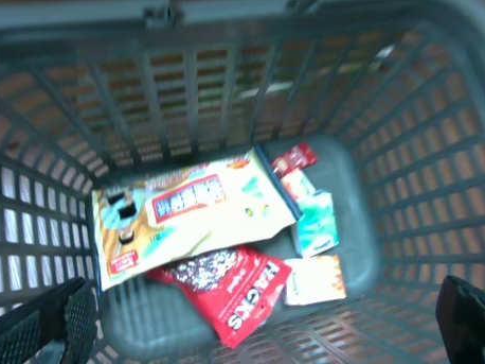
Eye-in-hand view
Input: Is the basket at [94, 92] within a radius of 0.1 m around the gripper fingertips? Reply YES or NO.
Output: NO
